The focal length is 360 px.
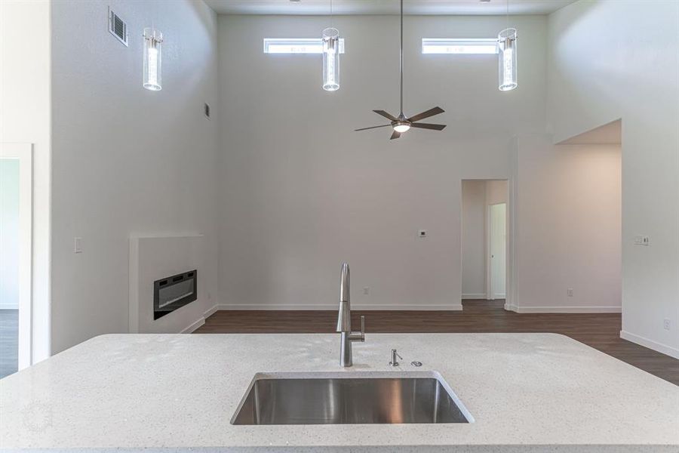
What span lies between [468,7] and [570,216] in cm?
368

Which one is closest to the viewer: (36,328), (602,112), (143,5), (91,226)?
(36,328)

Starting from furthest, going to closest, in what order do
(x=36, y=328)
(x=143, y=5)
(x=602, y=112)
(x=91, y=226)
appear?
(x=602, y=112)
(x=143, y=5)
(x=91, y=226)
(x=36, y=328)

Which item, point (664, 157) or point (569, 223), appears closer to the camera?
point (664, 157)

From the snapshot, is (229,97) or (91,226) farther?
(229,97)

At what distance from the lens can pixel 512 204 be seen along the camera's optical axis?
5973mm

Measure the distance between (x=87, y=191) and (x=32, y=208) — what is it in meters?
0.44

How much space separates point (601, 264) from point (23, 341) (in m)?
7.14

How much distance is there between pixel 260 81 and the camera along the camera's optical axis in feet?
19.7

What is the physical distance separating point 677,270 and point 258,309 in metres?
5.38

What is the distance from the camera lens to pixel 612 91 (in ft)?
15.1

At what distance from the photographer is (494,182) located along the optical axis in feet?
22.2

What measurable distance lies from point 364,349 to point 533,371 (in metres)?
0.60

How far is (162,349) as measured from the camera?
1.43 metres

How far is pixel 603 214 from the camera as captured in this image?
5.80 m

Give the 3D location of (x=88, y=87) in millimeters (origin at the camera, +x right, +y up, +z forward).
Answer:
(-1898, 1053, 2748)

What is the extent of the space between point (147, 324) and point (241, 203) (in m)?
2.83

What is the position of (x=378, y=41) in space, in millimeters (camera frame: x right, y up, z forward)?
(638, 3031, 5969)

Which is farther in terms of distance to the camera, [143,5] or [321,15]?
[321,15]

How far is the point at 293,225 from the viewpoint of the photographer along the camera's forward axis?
5996 millimetres

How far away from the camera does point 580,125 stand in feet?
17.3

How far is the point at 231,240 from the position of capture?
5992 millimetres

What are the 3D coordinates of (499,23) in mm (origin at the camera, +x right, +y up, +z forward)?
(2646, 3356, 5996)
